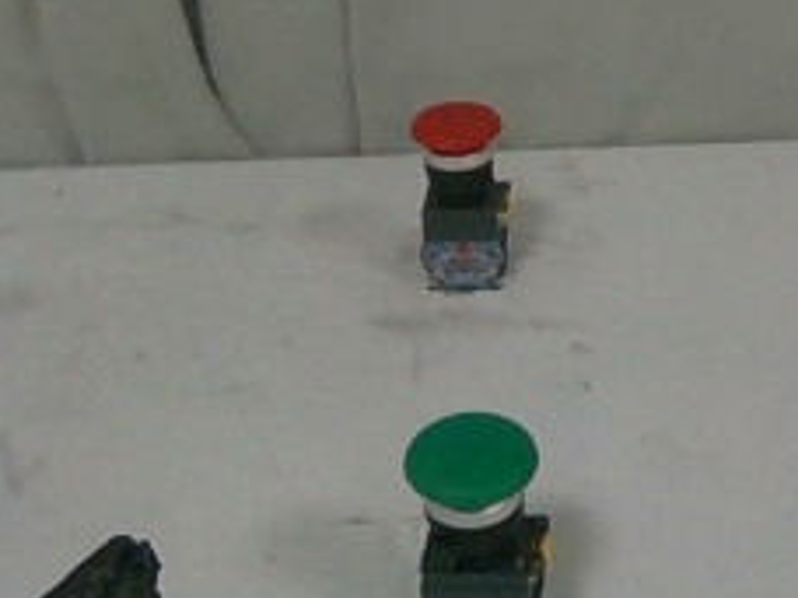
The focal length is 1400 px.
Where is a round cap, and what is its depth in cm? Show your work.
Location: (474, 459)
Opposite edges: (418, 490), (530, 434)
Size in the image = √((530 − 418)² + (490 − 434)²) = 125 px
Real size ≈ 3.7 cm
Depth = focal length × real size ÷ size in the image = 1400 × 3.7 ÷ 125 = 41.4 cm
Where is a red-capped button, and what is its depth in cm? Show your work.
Location: (453, 127)
Opposite edges: (411, 129), (498, 129)
Size in the image = 498 − 411 = 87 px
Real size ≈ 3.6 cm
Depth = focal length × real size ÷ size in the image = 1400 × 3.6 ÷ 87 = 57.9 cm
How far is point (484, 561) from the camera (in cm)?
40.7
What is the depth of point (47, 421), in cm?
54.5
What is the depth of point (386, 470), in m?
0.51
